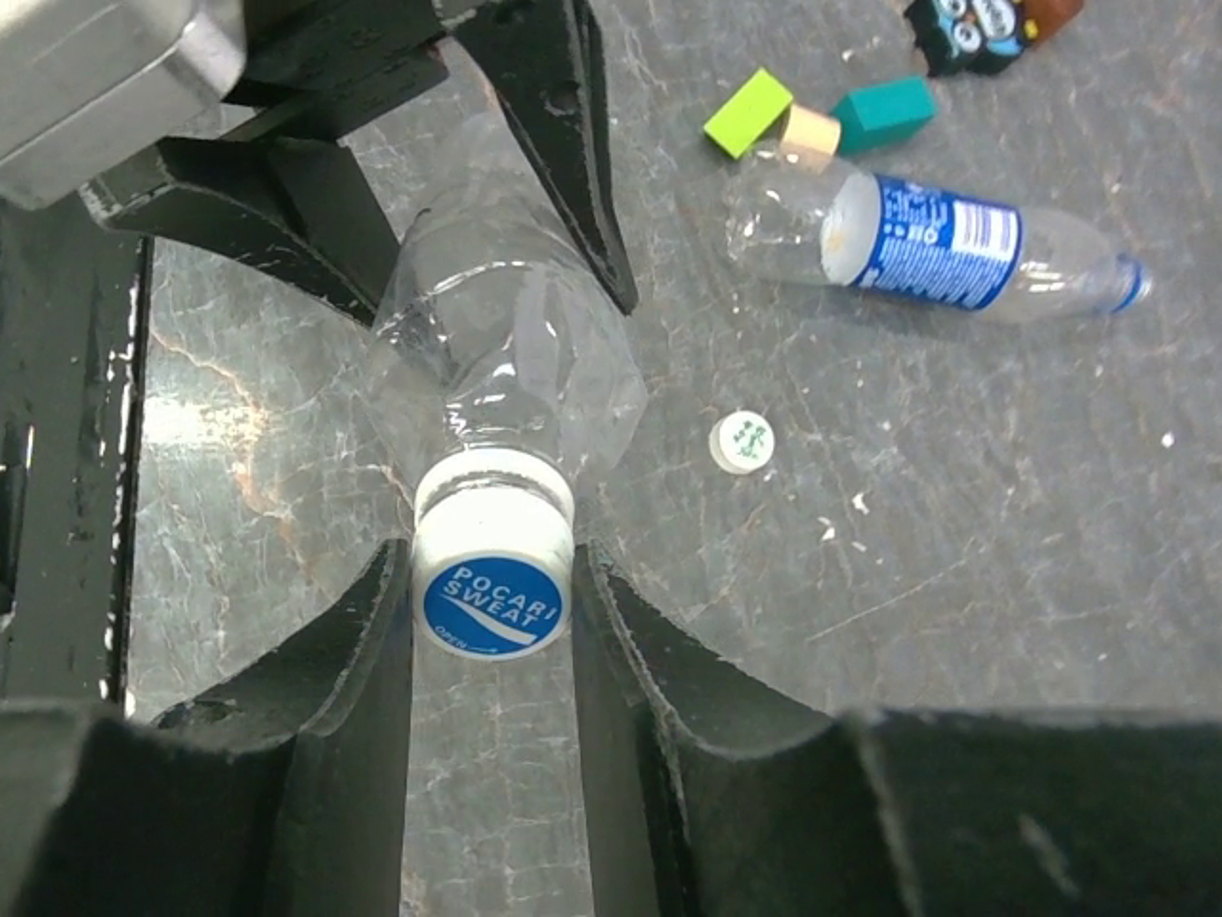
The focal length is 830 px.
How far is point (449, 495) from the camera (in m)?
0.147
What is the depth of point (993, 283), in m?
0.409
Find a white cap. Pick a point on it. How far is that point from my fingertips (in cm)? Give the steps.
Where the fingertips would meet: at (497, 554), depth ≈ 15.0 cm
White cap: at (489, 520), depth ≈ 13.8 cm
Ahead = object depth - fingertip depth = 13.8 - 15.0 = -1.2 cm
Right of the fingertips ≈ -0.1 cm
Down from the fingertips ≈ -0.7 cm
Distance = √(ahead² + right² + down²) = √((-1.2)² + (-0.1)² + (-0.7)²) = 1.4 cm
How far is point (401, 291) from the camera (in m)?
0.191
